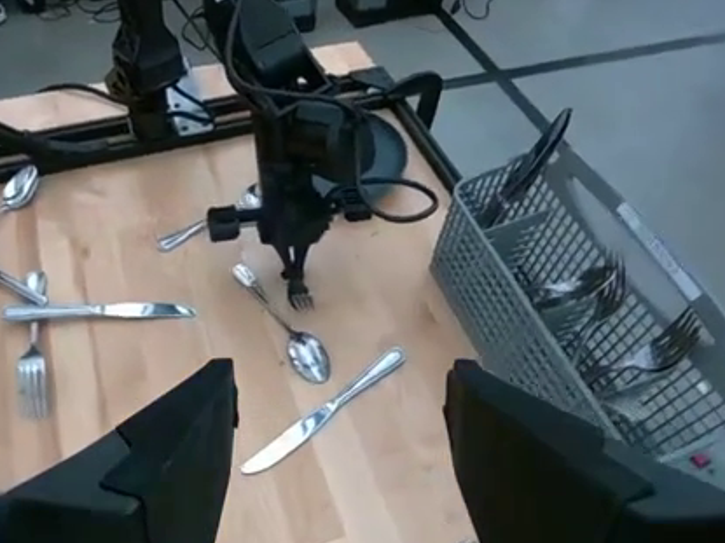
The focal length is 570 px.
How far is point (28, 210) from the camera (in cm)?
73.5
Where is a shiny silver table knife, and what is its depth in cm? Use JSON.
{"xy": [304, 428], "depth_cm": 56.7}
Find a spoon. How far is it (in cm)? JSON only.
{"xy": [308, 351], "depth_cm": 61.5}
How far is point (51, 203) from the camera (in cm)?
74.4
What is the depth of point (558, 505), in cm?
6.9
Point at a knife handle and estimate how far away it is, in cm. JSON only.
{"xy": [393, 358], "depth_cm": 61.5}
